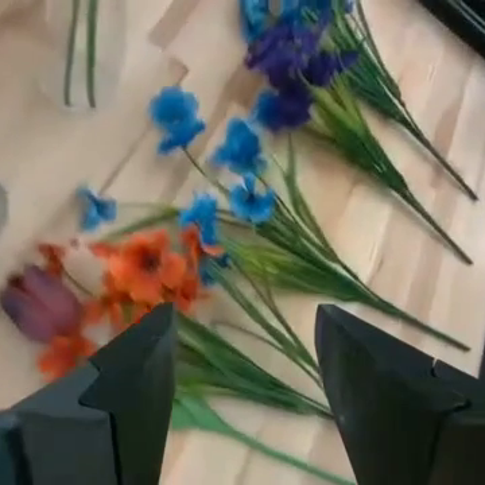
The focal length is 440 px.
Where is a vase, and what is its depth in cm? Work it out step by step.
Pixel: (86, 22)
Edges: (53, 55), (124, 55)
Span in pixels = 124 - 53 = 71 px
True span ~ 5.3 cm
Distance = focal length * true span / span in pixels = 440 * 5.3 / 71 = 32.8 cm
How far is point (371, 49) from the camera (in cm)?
41.5
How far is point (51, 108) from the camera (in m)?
0.306
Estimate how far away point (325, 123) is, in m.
0.379
